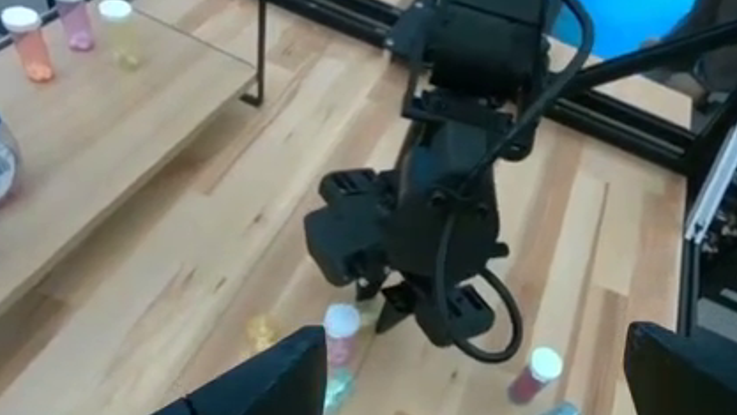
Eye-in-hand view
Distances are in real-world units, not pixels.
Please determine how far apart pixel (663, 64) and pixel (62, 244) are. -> 61.1 centimetres
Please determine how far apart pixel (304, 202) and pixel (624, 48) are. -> 236.4 centimetres
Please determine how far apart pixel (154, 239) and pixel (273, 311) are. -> 12.6 centimetres
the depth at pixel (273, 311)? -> 49.4 centimetres
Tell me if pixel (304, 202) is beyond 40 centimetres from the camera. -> yes
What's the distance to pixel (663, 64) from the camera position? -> 61.7 centimetres
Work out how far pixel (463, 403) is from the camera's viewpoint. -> 46.2 centimetres
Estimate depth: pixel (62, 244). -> 45.6 centimetres
